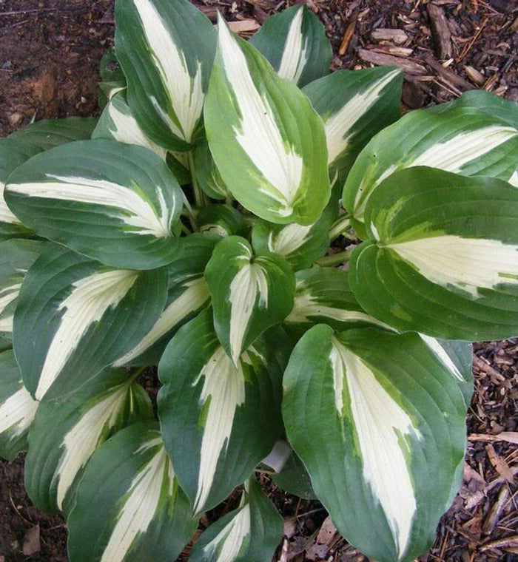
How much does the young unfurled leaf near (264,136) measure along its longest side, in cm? 13.3 cm.
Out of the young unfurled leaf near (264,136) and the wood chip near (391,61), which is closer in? The young unfurled leaf.
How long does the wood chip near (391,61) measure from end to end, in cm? 6.1 cm.
